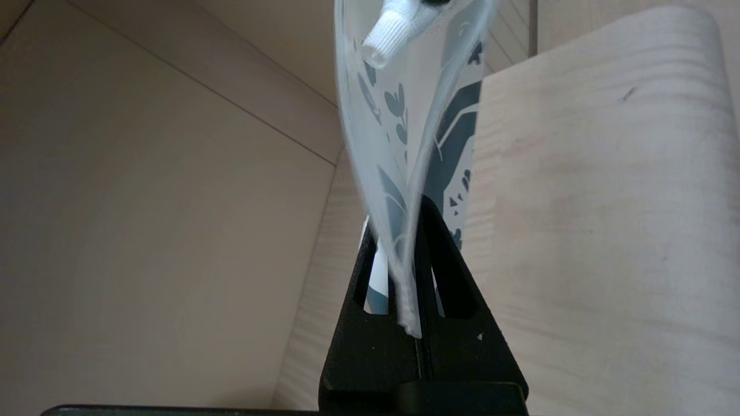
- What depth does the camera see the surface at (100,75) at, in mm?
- 343 millimetres
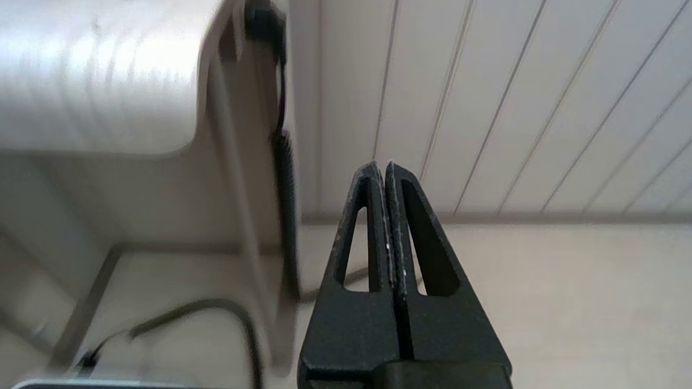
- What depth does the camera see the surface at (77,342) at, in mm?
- 899 millimetres
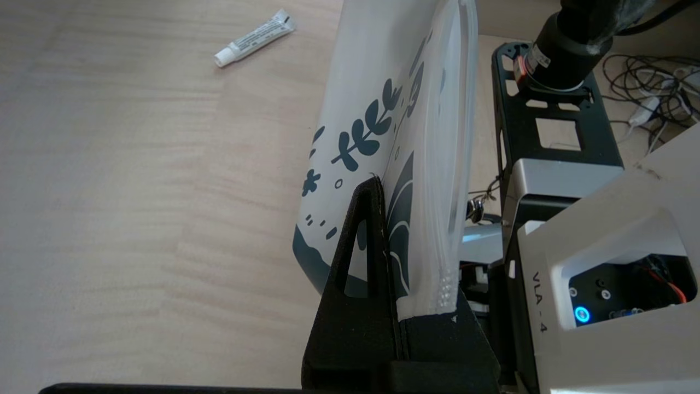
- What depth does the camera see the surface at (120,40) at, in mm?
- 274 millimetres
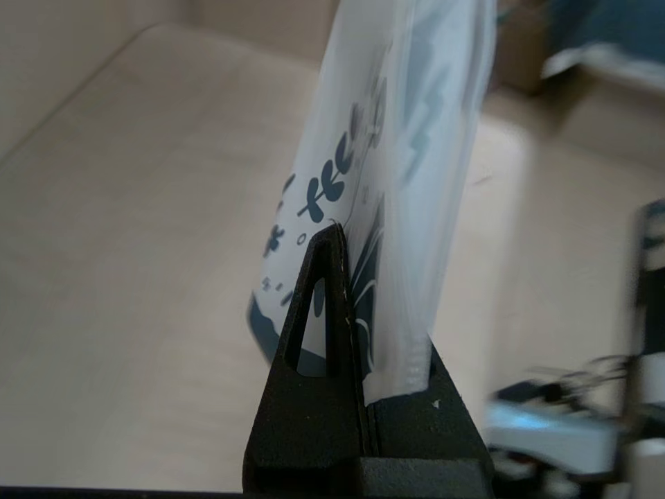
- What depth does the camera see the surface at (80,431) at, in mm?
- 222 millimetres
